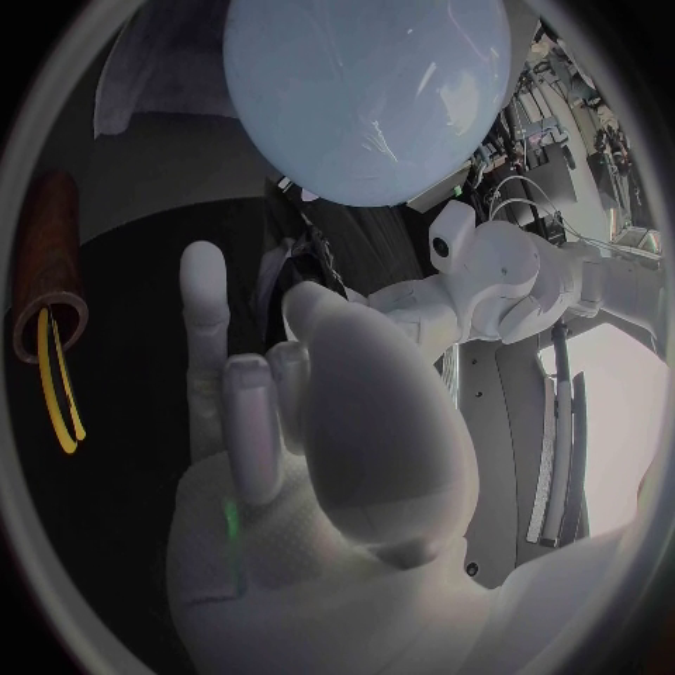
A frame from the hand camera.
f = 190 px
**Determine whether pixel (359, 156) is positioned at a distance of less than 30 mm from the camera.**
no

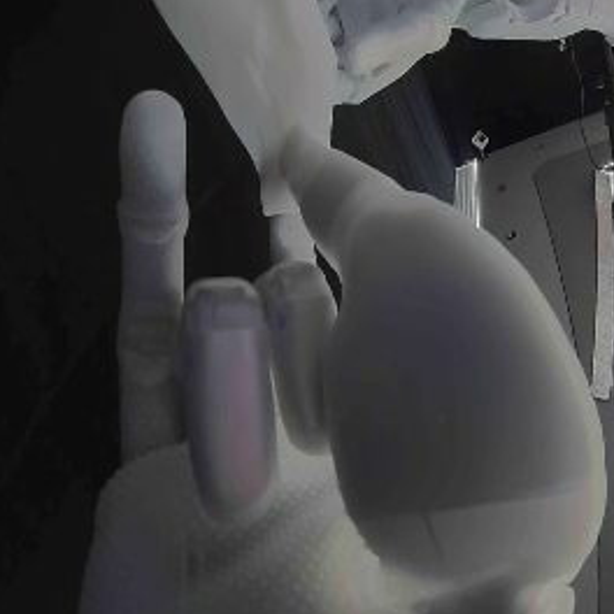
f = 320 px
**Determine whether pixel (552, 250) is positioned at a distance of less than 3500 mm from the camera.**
yes

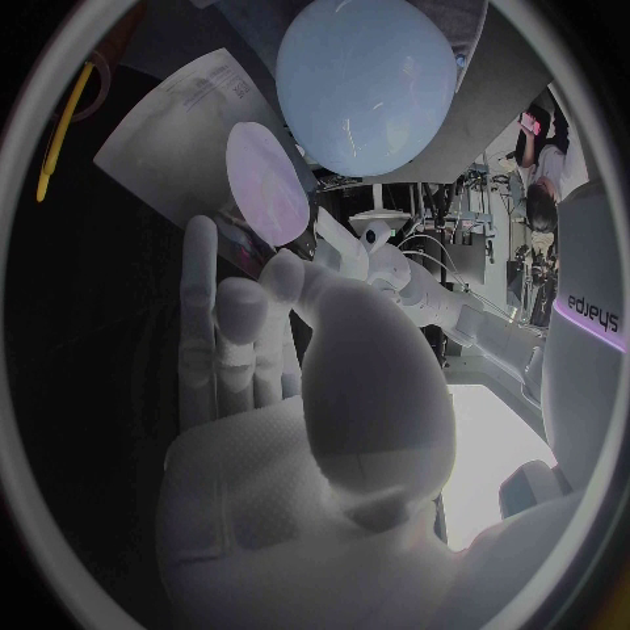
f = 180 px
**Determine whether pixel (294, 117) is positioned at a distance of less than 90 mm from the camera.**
no

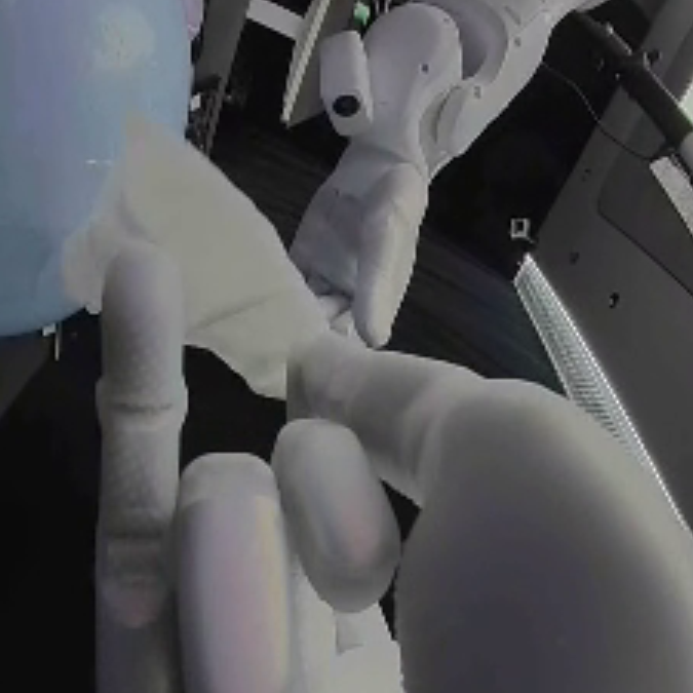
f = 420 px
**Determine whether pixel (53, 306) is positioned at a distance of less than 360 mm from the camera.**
yes

